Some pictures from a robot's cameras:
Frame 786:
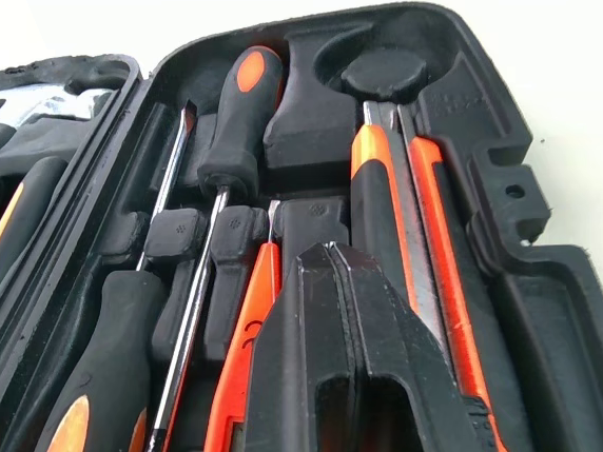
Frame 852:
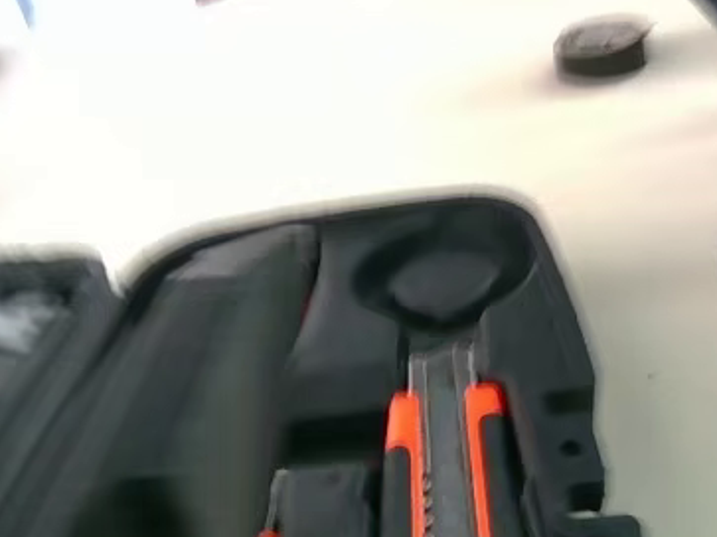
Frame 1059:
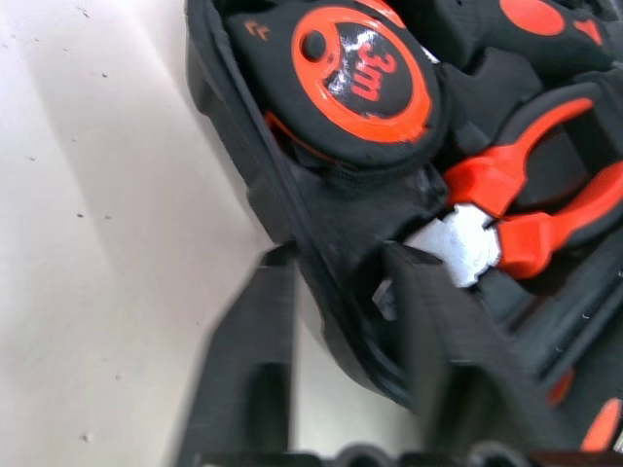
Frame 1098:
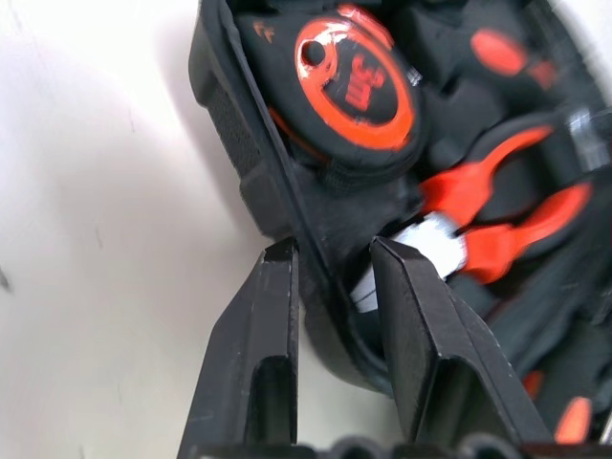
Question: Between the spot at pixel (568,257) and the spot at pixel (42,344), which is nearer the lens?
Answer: the spot at pixel (42,344)

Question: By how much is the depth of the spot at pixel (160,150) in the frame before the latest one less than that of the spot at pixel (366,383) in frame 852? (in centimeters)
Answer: 9.0 centimeters

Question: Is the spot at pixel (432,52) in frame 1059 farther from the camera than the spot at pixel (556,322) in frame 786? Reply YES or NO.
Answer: YES

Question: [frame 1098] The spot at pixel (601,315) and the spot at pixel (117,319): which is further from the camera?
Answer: the spot at pixel (601,315)

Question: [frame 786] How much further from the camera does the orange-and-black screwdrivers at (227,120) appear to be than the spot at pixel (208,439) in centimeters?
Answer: 7.0 centimeters

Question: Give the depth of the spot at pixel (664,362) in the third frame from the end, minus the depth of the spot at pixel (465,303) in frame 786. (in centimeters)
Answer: 11.1 centimeters

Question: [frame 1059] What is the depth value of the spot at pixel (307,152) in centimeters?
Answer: 9.6 centimeters

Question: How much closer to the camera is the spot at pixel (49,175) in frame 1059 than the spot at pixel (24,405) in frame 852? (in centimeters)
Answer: 12.2 centimeters

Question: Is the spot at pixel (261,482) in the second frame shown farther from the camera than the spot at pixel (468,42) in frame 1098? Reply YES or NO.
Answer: NO

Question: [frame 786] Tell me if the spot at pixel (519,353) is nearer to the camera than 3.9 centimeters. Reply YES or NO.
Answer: NO

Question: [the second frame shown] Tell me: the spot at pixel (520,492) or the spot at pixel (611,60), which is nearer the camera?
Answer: the spot at pixel (520,492)

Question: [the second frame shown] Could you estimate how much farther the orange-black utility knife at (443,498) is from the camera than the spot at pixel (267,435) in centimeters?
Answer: 7.8 centimeters

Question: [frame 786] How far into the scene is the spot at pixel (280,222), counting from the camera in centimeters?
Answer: 12.5 centimeters

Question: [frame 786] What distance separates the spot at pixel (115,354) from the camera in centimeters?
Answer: 10.6 centimeters

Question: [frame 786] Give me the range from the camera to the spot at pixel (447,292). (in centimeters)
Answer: 10.6 centimeters

